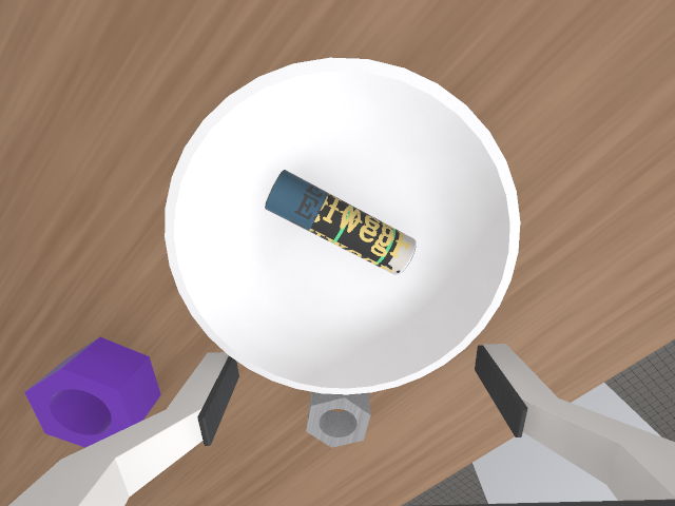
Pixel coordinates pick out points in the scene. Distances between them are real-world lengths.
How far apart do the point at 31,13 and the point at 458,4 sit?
13.0 cm

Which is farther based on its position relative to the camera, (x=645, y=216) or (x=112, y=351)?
(x=112, y=351)

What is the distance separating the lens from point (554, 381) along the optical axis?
141mm

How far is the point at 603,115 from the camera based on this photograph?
10.3 cm

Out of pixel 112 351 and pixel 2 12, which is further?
pixel 112 351

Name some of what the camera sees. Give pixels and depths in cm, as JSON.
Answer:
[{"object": "battery", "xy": [340, 222], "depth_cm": 9.8}, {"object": "nut", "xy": [339, 422], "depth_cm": 14.5}, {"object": "bowl", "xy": [313, 285], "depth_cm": 12.2}]

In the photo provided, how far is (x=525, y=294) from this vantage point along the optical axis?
12.6 centimetres

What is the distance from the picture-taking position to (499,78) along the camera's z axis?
100mm

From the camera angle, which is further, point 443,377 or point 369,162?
point 443,377

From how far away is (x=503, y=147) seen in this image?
0.351ft

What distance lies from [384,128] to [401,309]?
0.221 feet

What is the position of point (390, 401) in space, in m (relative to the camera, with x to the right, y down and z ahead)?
(0.025, 0.070, 0.147)

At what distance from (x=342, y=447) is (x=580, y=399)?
1556 mm

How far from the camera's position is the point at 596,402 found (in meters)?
1.216

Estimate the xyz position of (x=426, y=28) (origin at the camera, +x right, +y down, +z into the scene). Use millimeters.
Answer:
(27, -68, 96)

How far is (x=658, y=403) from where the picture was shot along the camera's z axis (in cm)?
133.3

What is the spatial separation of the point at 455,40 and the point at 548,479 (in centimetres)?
158.8

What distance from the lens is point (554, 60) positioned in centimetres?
9.8
